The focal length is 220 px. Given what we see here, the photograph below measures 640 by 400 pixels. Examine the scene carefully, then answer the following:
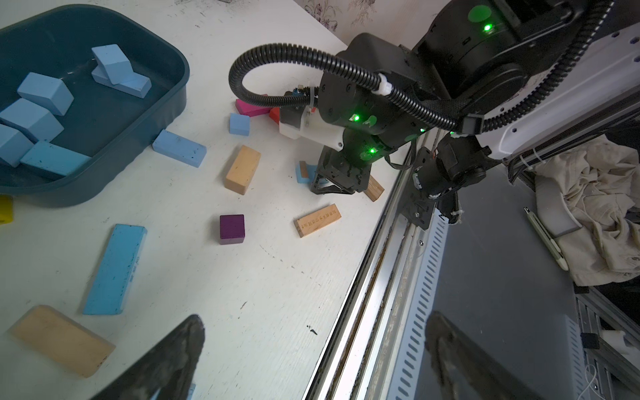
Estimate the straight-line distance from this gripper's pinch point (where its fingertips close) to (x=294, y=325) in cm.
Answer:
22.7

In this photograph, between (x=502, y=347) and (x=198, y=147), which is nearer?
(x=198, y=147)

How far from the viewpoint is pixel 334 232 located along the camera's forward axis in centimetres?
36.8

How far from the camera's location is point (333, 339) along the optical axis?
31.1 centimetres

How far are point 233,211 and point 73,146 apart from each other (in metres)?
0.204

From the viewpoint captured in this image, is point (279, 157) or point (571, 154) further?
point (571, 154)

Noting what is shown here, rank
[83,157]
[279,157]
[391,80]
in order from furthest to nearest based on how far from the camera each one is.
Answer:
[279,157] > [83,157] > [391,80]

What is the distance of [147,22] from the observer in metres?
0.396

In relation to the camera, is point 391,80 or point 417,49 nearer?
point 391,80

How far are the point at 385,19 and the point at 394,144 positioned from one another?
557 millimetres

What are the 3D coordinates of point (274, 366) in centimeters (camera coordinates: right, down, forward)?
(-4.9, 19.0, 26.8)

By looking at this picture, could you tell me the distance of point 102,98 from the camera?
0.313 meters

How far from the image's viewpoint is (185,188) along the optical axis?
1.018ft

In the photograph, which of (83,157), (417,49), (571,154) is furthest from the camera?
(571,154)

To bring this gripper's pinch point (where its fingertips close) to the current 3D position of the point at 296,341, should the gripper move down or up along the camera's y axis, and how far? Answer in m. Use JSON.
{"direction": "down", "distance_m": 0.123}

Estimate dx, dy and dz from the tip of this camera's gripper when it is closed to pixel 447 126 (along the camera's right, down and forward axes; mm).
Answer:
(99, -100, 75)

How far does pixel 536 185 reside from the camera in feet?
2.168

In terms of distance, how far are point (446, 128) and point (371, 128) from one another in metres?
0.057

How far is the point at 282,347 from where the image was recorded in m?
0.279

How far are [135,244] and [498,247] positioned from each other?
26.32 inches

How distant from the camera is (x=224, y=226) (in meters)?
0.282

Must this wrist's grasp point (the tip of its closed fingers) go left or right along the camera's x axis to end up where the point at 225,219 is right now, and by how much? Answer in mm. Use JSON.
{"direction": "left", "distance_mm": 115}

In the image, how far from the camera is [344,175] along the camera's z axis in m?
0.292

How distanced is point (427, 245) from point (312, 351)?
27.6 cm

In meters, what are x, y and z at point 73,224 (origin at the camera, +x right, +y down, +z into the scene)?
(-0.273, 0.029, 0.251)

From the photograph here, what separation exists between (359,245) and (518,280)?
39.5cm

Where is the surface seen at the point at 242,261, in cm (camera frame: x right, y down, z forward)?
(-9.9, 8.1, 30.0)
